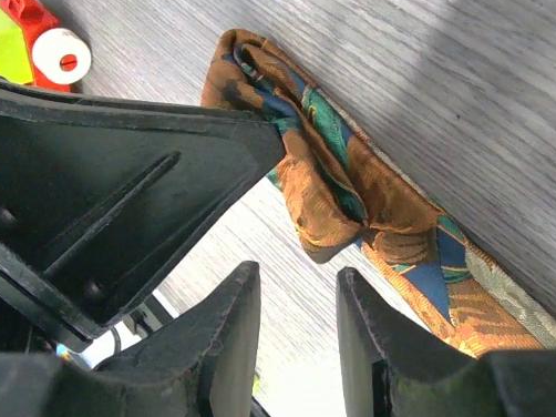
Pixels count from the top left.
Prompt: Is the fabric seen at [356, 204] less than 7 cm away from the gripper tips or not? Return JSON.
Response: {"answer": true}

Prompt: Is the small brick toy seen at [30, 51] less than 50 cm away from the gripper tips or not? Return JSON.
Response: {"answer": true}

